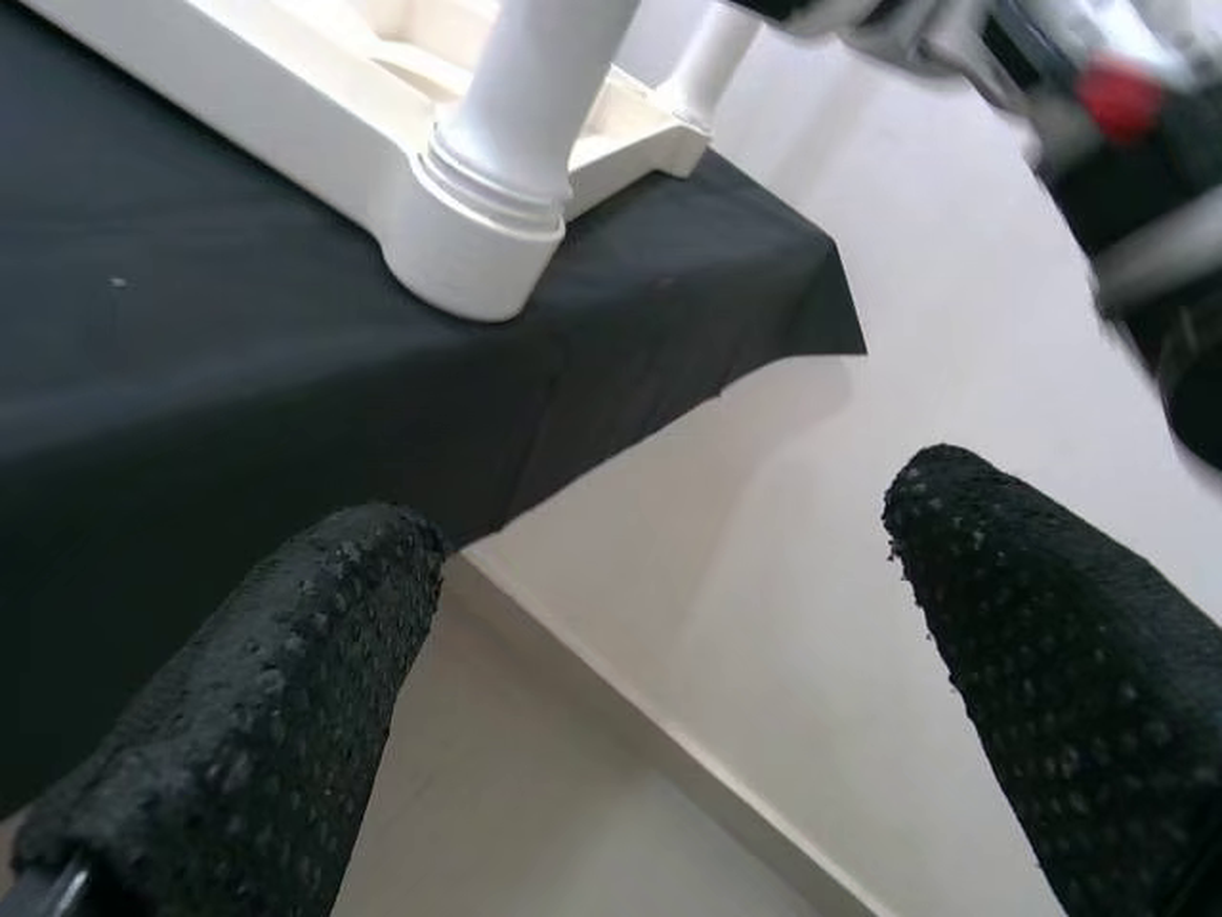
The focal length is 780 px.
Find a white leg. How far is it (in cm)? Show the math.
Position in the image: (715, 52)
Opposite edges: (685, 52), (731, 75)
Apparent size = √((731 − 685)² + (75 − 52)²) = 51 px
Actual size ≈ 3.7 cm
Distance from the camera = focal length × actual size ÷ apparent size = 780 × 3.7 ÷ 51 = 56.6 cm
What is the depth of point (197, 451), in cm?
20.3
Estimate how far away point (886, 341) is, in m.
0.703
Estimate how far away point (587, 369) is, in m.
0.379
